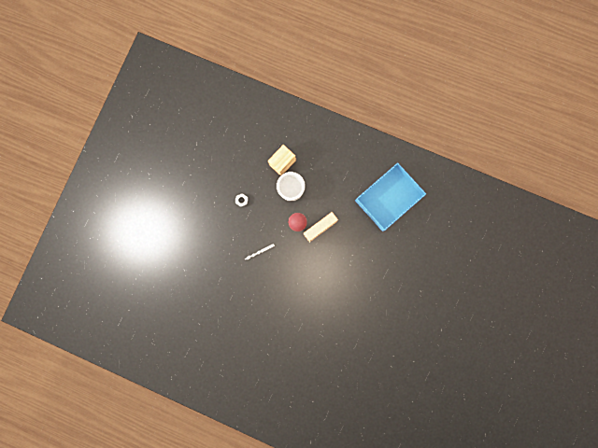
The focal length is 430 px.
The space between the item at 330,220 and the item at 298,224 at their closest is 10 millimetres.
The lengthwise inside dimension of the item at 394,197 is 123 millimetres.
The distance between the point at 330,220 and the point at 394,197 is 175 millimetres.
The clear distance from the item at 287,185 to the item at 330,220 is 73 millimetres.
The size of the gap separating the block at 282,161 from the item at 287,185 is 9 millimetres.
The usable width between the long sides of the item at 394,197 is 92 millimetres.
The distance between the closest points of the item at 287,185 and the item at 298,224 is 31 millimetres.
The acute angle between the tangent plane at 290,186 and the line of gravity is 90°.
